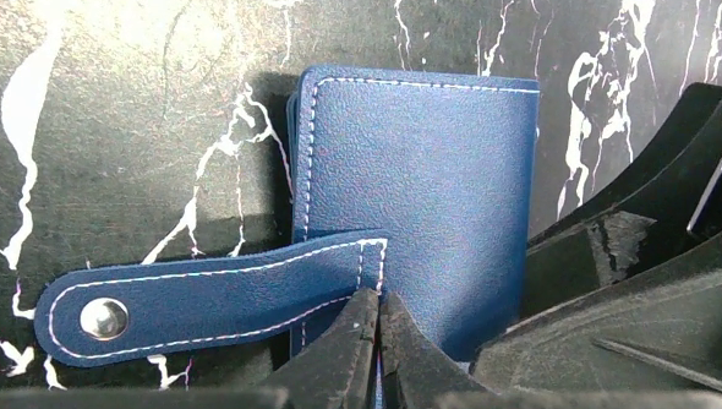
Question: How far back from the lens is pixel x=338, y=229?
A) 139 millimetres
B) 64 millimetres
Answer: A

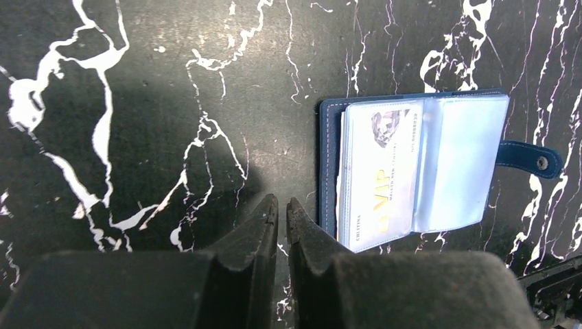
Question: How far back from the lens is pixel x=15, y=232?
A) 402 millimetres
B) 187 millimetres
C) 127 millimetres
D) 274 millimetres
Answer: C

